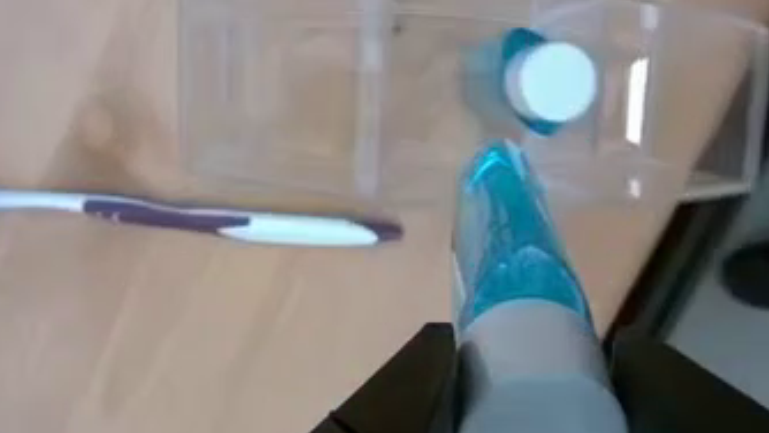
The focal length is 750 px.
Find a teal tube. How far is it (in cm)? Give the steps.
Pixel: (516, 277)
Edge pixels: (457, 330), (592, 328)
Apparent size = sqrt((592 - 457)^2 + (330 - 328)^2) = 135 px
True size: about 1.9 cm
Depth = focal length * true size / apparent size = 750 * 1.9 / 135 = 10.6 cm
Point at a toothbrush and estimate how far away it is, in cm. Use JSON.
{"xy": [136, 213], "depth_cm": 28.1}
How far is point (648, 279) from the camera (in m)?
0.339
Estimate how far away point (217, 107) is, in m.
0.284
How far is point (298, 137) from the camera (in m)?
0.292
